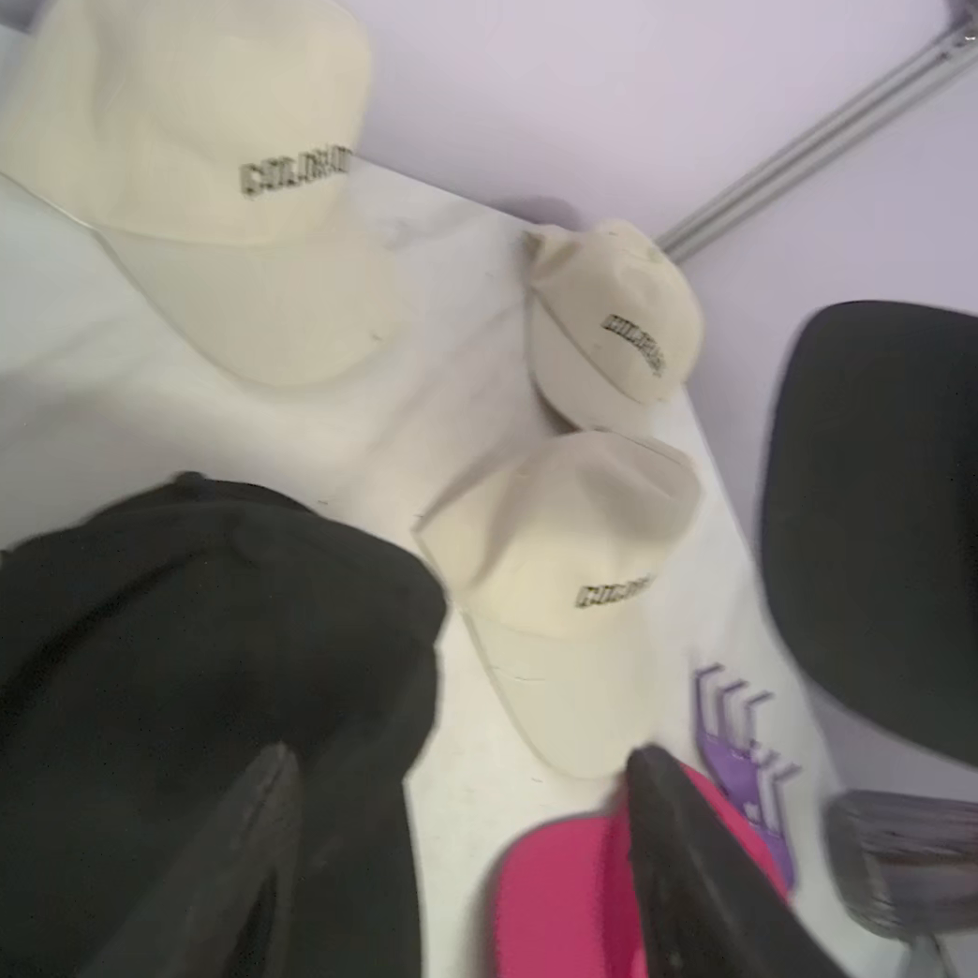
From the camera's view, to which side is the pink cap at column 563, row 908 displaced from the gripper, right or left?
right
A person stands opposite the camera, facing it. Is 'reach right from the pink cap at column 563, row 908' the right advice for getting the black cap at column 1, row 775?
yes
